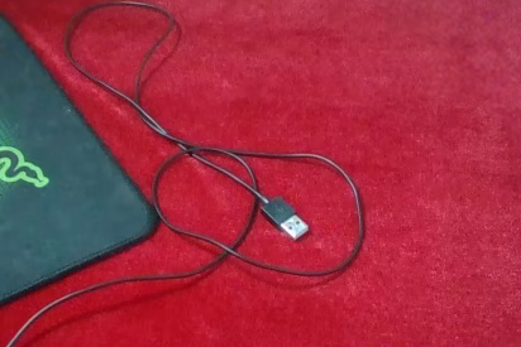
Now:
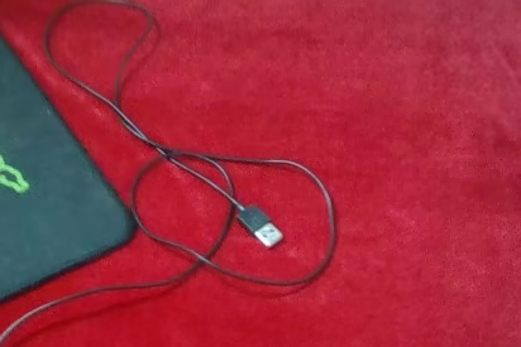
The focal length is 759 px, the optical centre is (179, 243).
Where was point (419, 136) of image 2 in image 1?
[447, 130]
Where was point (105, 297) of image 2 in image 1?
[128, 289]
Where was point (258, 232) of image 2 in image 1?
[284, 224]
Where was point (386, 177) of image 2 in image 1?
[414, 169]
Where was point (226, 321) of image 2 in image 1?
[254, 312]
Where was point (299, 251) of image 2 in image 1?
[326, 243]
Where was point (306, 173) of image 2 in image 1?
[332, 166]
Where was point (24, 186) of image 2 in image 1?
[44, 181]
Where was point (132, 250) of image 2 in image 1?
[154, 243]
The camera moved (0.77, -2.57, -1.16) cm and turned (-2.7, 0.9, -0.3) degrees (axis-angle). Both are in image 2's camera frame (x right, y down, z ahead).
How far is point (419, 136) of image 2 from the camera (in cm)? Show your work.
Match in image 1: (447, 130)
Lens distortion: small
With the camera's turn undone = (447, 130) rotated by (2.7, -0.9, 0.3) degrees = (436, 95)
Shift in y = 95 - 136 = -41 px
Pixels from centre = 95 - 243 = -148 px
Depth = (focal length * move down - pixels from centre * move ahead) / shift = (759 * (-2.57) - (-148) * (-1.16)) / (-41) = (-1950.63 - 171.68) / (-41) = -2122.31 / (-41) = 51.8 cm
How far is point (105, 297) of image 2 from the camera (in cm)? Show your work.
Match in image 1: (128, 289)
Lens distortion: small
With the camera's turn undone = (128, 289) rotated by (2.7, -0.9, 0.3) degrees = (116, 253)
Shift in y = 253 - 297 = -44 px
Pixels from centre = 253 - 243 = 10 px
Depth = (focal length * move down - pixels from centre * move ahead) / shift = (759 * (-2.57) - 10 * (-1.16)) / (-44) = (-1950.63 - (-11.6)) / (-44) = -1939.03 / (-44) = 44.1 cm
